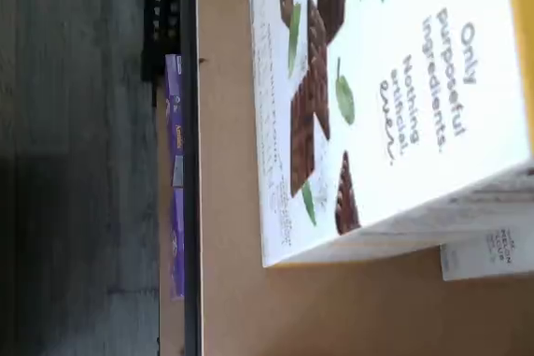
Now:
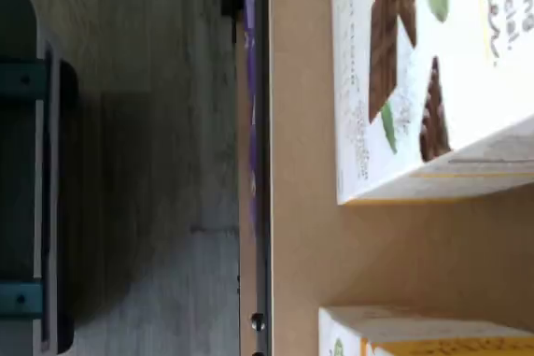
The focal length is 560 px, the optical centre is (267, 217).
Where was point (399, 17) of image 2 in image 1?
[314, 113]
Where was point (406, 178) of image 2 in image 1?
[325, 247]
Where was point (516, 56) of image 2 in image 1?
[407, 160]
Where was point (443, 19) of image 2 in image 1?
[351, 122]
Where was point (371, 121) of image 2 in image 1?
[292, 196]
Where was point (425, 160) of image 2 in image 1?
[340, 233]
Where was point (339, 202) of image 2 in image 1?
[265, 265]
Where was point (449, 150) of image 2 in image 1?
[359, 227]
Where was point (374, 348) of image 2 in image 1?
out of view
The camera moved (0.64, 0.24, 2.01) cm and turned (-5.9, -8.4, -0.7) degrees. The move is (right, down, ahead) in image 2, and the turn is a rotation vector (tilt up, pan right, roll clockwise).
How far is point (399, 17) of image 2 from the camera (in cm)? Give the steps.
In image 1: (314, 113)
Lens distortion: small
With the camera's turn undone = (314, 113) rotated by (5.9, 8.4, 0.7) degrees = (402, 50)
Disparity in y = 50 - 17 = 33 px
Pixels from centre = 50 - 217 = -167 px
Depth = (focal length × move down - pixels from centre × move ahead) / disparity = (560 × 0.24 - (-167) × 2.01) / 33 = (134.4 - (-335.67)) / 33 = 470.07 / 33 = 14.2 cm
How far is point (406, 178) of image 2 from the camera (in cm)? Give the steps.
In image 1: (325, 247)
Lens distortion: small
With the camera's turn undone = (325, 247) rotated by (5.9, 8.4, 0.7) degrees = (410, 190)
Disparity in y = 190 - 178 = 12 px
Pixels from centre = 190 - 217 = -27 px
Depth = (focal length × move down - pixels from centre × move ahead) / disparity = (560 × 0.24 - (-27) × 2.01) / 12 = (134.4 - (-54.27)) / 12 = 188.67 / 12 = 15.7 cm
